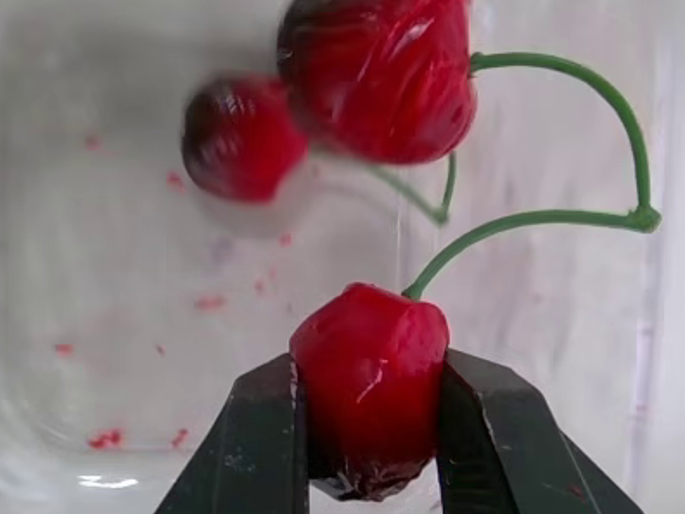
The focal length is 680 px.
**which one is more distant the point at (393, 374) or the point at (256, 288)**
The point at (256, 288)

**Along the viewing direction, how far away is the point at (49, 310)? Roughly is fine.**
16 cm

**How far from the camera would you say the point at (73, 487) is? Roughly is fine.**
17 cm

